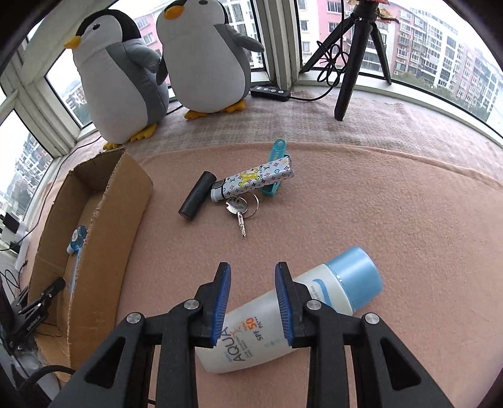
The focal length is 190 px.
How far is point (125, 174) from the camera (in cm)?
16.3
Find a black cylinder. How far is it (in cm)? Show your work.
Location: (197, 195)
Edge pixels: (183, 218), (212, 173)
Span in pixels = √((212 − 183)² + (218 − 173)²) = 54 px
Real span ≈ 5.4 cm
Depth = focal length × real span / span in pixels = 190 × 5.4 / 54 = 19.0 cm
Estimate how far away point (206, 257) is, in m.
0.17
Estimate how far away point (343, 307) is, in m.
0.10
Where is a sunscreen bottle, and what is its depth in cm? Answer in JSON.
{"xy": [265, 325], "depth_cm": 10.3}
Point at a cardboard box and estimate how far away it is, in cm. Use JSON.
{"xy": [104, 251], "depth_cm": 13.8}
